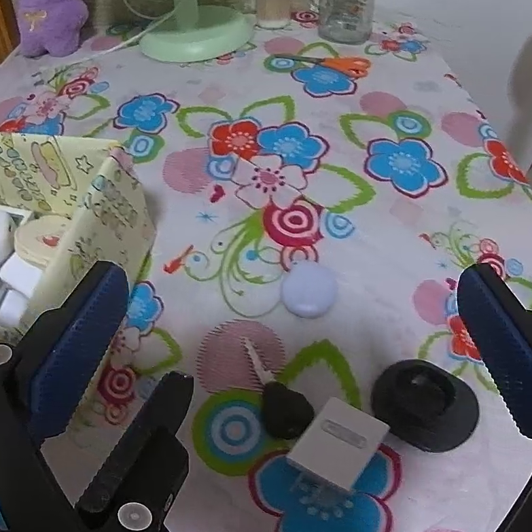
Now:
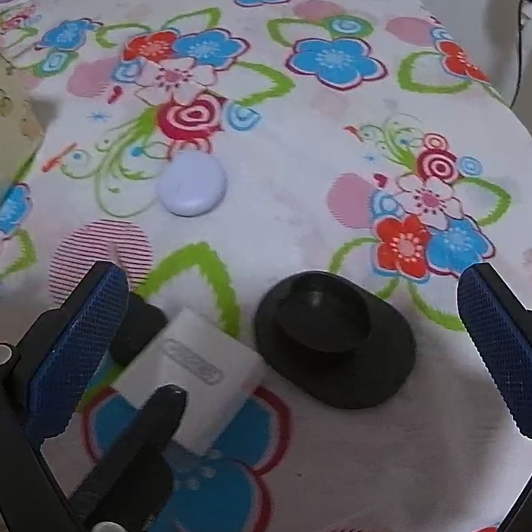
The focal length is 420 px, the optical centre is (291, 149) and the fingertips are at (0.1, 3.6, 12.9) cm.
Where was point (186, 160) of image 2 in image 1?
[300, 268]
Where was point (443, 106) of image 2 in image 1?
[493, 211]
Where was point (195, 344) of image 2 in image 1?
[344, 421]
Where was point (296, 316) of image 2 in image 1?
[405, 395]
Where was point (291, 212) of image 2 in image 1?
[388, 312]
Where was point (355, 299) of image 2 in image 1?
[443, 379]
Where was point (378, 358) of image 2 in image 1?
[456, 417]
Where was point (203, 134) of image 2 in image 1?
[308, 242]
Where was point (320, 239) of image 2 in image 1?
[412, 334]
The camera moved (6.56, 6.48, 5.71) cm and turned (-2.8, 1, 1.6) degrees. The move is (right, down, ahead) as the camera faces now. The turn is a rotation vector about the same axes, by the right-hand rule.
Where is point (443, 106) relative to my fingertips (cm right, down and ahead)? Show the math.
In image 1: (493, 211)
Lens distortion: too large to triangulate
Estimated depth ≈ 28.9 cm
Right of the camera ≈ 11.0 cm
Down from the camera ≈ -3.2 cm
From the fingertips = (right, down, depth) - fingertips = (11.0, -3.2, 28.9) - (0.1, 3.6, 12.9) = (10.9, -6.8, 16.0) cm
Between the fingers? no
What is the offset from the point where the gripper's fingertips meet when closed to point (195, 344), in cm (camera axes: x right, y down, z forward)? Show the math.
In image 1: (344, 421)
Lens distortion: too large to triangulate
Estimated depth ≈ 14.2 cm
Right of the camera ≈ -3.6 cm
Down from the camera ≈ 7.3 cm
From the fingertips = (right, down, depth) - fingertips = (-3.6, 7.3, 14.2) - (0.1, 3.6, 12.9) = (-3.7, 3.7, 1.3) cm
Between the fingers? no
